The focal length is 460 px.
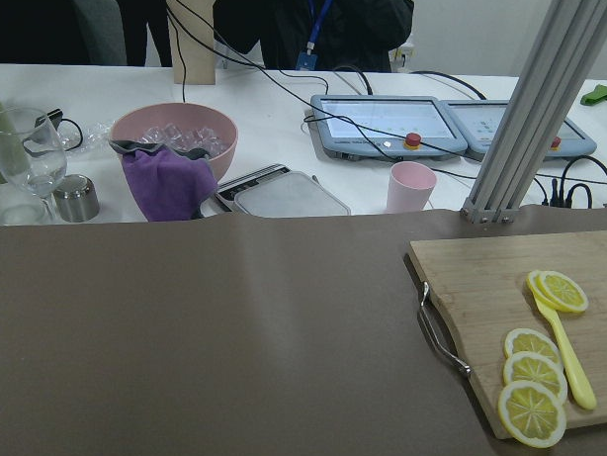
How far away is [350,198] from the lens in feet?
2.650

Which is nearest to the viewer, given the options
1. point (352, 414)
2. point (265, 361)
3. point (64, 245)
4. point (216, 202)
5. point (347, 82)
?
point (352, 414)

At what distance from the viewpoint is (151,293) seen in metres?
0.484

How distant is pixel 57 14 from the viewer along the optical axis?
3.608 feet

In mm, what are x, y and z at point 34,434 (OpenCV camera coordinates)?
(-216, 166, 368)

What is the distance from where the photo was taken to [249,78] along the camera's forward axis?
3.705 ft

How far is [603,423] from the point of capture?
41.9 centimetres

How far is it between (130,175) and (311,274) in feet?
1.032

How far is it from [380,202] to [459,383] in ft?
1.374

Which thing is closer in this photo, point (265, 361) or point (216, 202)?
point (265, 361)

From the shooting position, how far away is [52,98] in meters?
0.964

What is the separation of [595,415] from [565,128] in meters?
0.808

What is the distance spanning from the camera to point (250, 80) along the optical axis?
3.678 feet

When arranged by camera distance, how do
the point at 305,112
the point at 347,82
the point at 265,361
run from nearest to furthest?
the point at 265,361 → the point at 305,112 → the point at 347,82

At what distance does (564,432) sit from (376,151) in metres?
0.582

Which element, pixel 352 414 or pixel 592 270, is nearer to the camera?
pixel 352 414

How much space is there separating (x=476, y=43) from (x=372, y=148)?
2091 mm

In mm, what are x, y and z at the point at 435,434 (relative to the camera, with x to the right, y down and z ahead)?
(115, 180, 397)

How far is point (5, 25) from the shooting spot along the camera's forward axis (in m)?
1.073

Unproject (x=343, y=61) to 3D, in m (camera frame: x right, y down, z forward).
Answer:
(0.113, -0.470, 1.307)

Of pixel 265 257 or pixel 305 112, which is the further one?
pixel 305 112

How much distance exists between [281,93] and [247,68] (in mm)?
148

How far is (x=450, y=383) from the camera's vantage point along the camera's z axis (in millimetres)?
437
